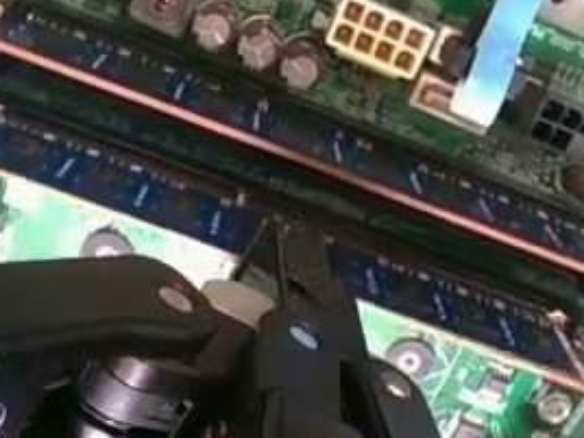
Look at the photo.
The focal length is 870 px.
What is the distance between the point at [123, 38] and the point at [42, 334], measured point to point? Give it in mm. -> 94 mm
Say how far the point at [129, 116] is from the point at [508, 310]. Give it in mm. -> 88 mm
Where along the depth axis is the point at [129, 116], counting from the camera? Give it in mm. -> 175 mm
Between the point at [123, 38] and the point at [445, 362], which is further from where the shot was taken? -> The point at [445, 362]
